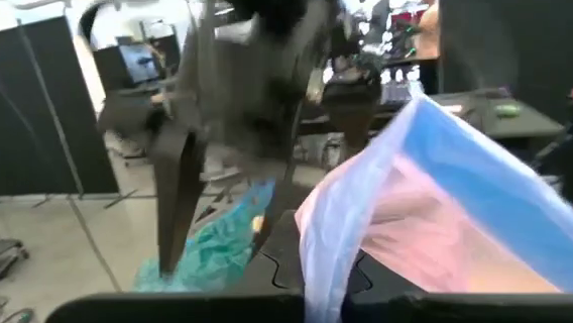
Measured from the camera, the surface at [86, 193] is 313cm away.
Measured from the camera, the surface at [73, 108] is 287cm away.
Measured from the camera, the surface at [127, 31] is 439cm away.
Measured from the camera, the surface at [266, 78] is 17cm away.
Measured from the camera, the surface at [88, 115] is 290cm away.
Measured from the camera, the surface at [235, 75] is 16cm away.
